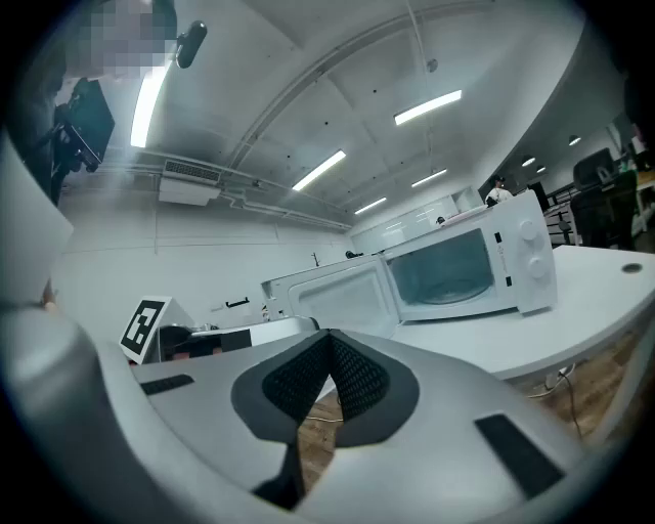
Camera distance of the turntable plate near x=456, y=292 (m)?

The distance from the camera to the turntable plate near x=456, y=292 is 0.43 m.

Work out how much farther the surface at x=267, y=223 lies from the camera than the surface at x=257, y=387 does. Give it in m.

The offset in depth of the surface at x=267, y=223 relative to the surface at x=257, y=387 is 3.37 m.

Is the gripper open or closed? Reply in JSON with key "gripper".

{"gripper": "closed"}

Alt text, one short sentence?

A robot gripper faces a white microwave on a white table.

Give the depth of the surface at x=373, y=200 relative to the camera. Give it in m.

Relative to the camera, the surface at x=373, y=200 sits at a depth of 5.08 m.

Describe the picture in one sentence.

A fisheye view past a grey and black gripper shows a white microwave on a white table in a large white room with bright ceiling lights.

